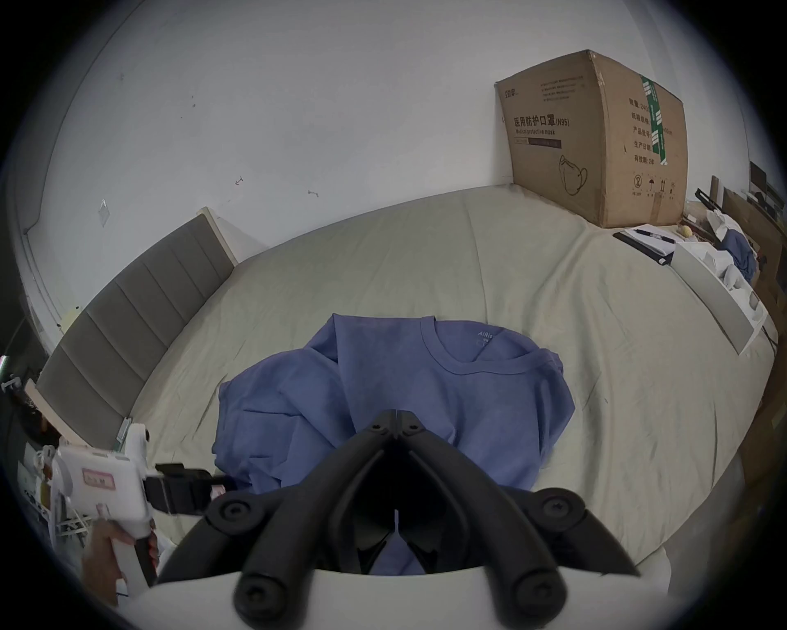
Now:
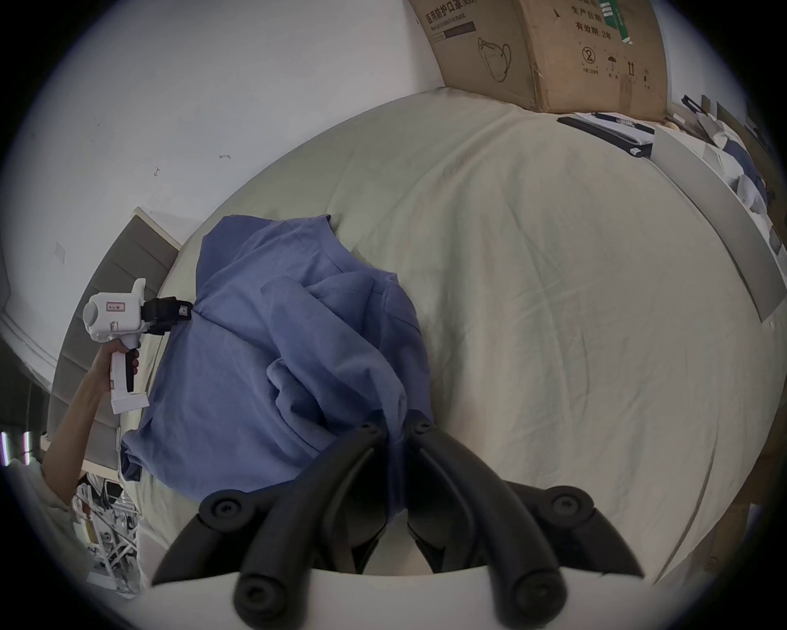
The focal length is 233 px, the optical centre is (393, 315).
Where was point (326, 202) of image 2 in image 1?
[475, 272]
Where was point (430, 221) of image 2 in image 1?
[569, 304]
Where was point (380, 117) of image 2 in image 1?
[473, 205]
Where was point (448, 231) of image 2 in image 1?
[581, 312]
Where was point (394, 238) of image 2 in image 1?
[552, 311]
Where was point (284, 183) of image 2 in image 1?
[399, 241]
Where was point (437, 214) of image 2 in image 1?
[571, 300]
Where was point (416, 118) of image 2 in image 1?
[512, 216]
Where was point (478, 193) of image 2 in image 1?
[588, 291]
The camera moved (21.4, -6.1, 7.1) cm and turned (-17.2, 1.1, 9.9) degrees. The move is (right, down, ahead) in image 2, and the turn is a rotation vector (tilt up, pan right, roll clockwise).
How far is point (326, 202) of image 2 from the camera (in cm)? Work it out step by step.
Match in image 1: (475, 272)
Lens distortion: too large to triangulate
Estimated depth: about 29.7 cm
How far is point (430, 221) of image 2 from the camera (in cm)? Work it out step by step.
Match in image 1: (569, 304)
Lens distortion: too large to triangulate
Estimated depth: about 19.8 cm
